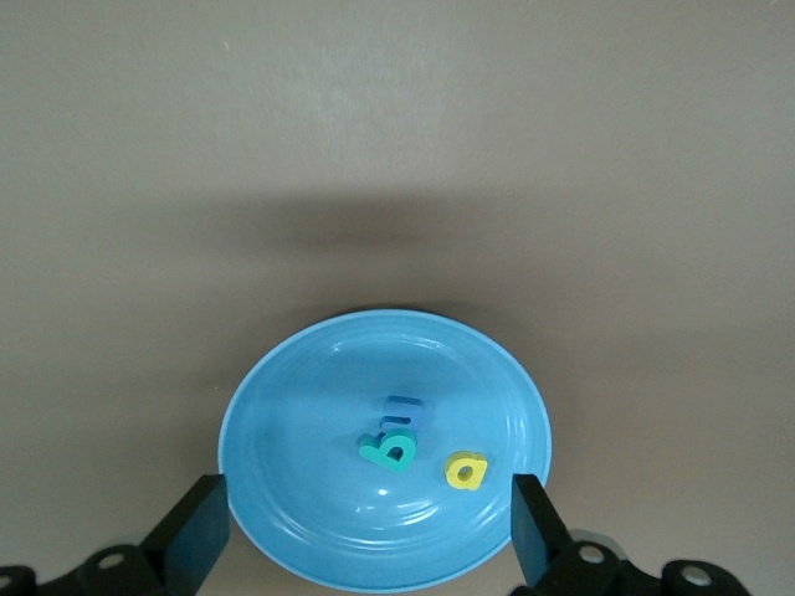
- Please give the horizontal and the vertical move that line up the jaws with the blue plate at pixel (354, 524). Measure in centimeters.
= left: 2.1, down: 9.9
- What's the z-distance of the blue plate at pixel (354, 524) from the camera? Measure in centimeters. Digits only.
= 32.0
